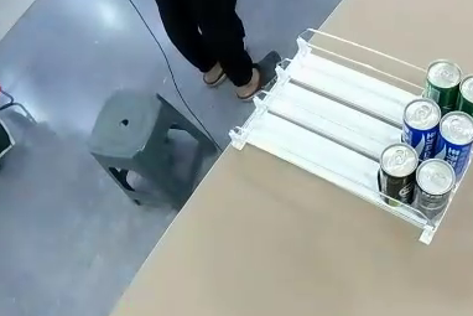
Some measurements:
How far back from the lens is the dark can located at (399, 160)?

Looks like 58.3 centimeters.

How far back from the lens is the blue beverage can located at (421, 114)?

Looks like 58.0 centimeters.

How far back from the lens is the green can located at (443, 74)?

Looks like 59.5 centimeters.

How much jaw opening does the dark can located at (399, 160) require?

About 4.7 centimeters across.

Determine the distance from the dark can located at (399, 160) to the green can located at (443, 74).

Approximately 14.8 centimeters.

